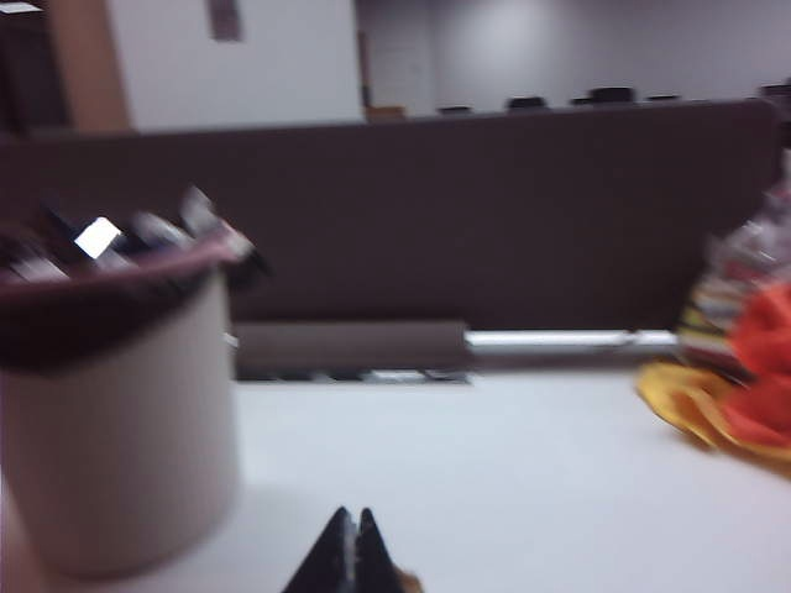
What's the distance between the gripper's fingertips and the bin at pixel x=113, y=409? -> 389 mm.
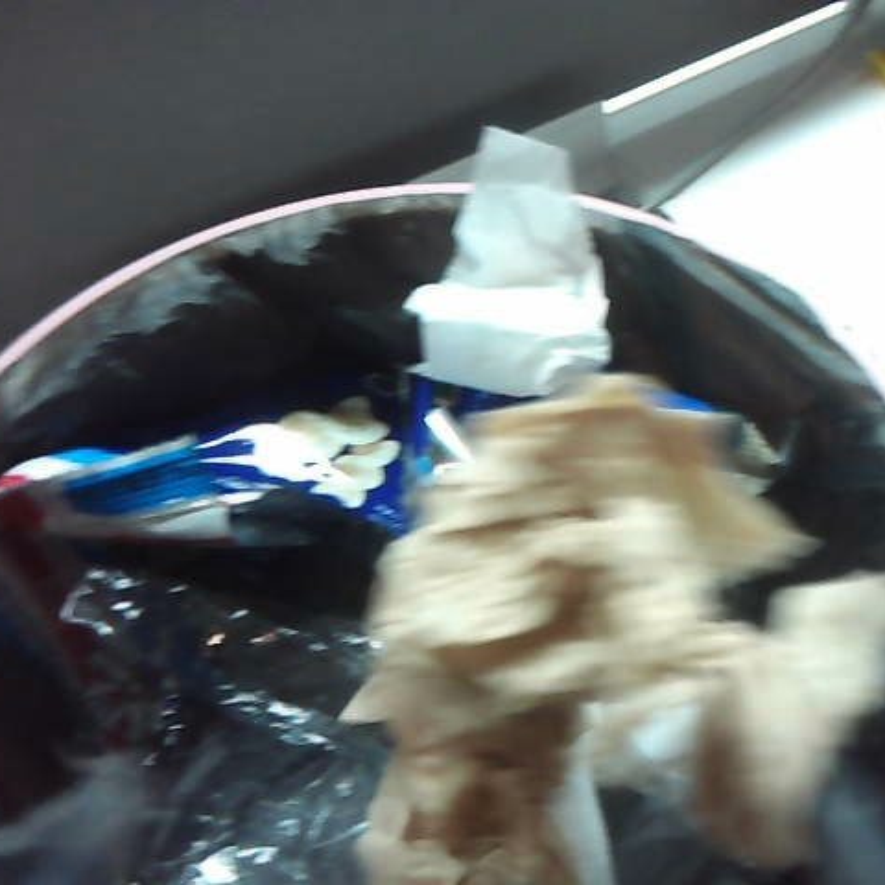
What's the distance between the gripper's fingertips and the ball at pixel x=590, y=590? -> 46 mm.
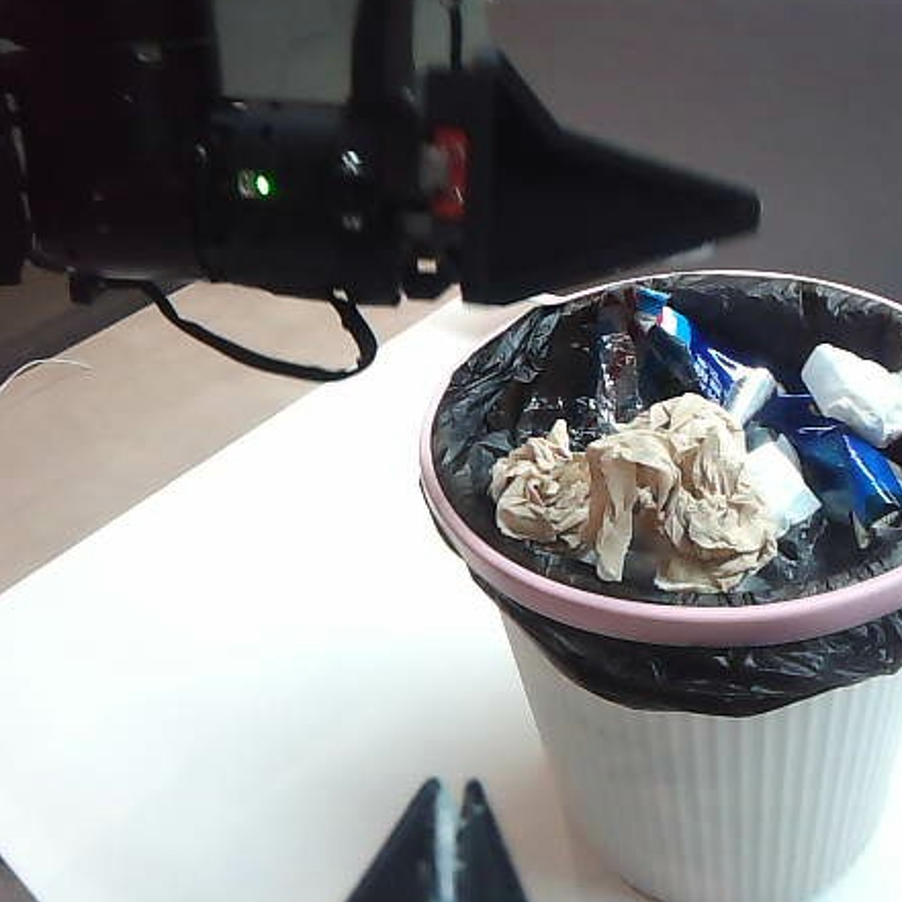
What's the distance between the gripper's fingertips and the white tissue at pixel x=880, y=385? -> 345 mm.
